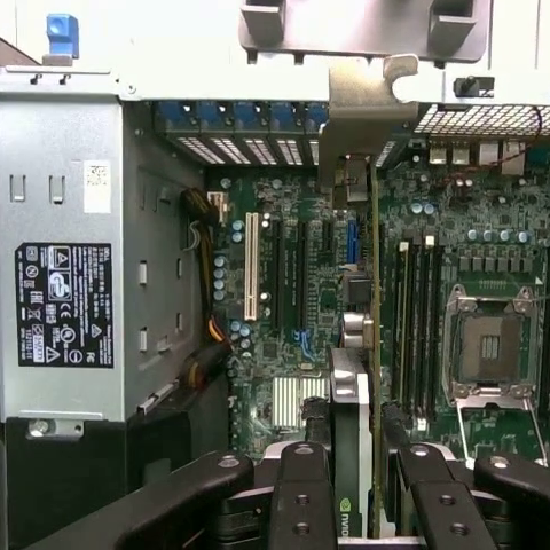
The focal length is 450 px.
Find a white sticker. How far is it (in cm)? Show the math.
Position in the image: (96, 171)
Endpoints: (97, 160), (97, 212)
Size in pixels = 212 - 160 = 52 px
Actual size ≈ 2.6 cm
Depth = focal length · actual size / size in pixels = 450 · 2.6 / 52 = 22.5 cm
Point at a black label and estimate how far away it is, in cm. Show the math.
Position in the image: (64, 277)
Endpoints: (64, 243), (64, 366)
Size in pixels = 366 - 243 = 123 px
Actual size ≈ 6.4 cm
Depth = focal length · actual size / size in pixels = 450 · 6.4 / 123 = 23.4 cm
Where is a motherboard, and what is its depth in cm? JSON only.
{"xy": [492, 252], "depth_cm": 36.9}
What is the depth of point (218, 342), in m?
0.329
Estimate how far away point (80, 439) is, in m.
0.234
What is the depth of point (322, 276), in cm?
37.3
